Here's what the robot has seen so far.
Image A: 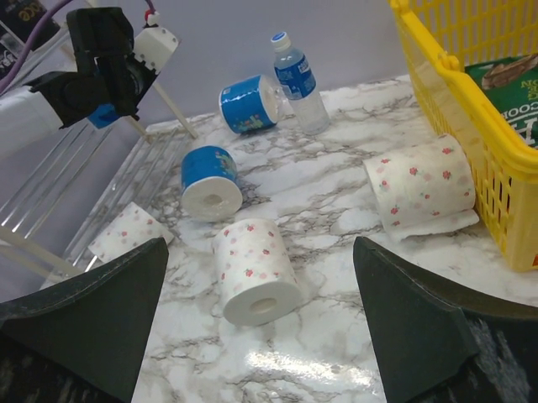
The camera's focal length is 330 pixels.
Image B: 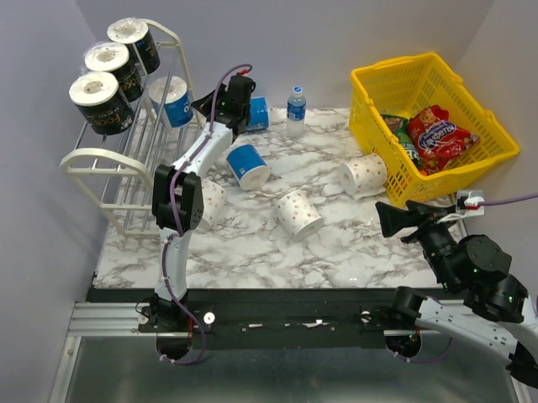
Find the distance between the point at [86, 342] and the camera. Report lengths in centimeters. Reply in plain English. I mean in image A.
The point at [86, 342] lies at roughly 8.6 centimetres from the camera.

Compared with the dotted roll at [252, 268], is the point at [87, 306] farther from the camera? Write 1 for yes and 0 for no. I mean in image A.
0

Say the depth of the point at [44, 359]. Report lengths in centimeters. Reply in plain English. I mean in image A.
The distance between the lens and the point at [44, 359] is 7.1 centimetres.

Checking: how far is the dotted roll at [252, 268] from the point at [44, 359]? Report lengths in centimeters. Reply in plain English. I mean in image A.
The 3D distance between the dotted roll at [252, 268] and the point at [44, 359] comes to 36.0 centimetres.

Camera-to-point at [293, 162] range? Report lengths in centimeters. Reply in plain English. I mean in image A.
The estimated depth of the point at [293, 162] from the camera is 67.5 centimetres.

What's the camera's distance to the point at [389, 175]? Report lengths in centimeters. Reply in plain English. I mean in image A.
Relative to the camera, the point at [389, 175] sits at a depth of 42.5 centimetres.

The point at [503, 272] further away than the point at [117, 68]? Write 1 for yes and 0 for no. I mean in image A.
0

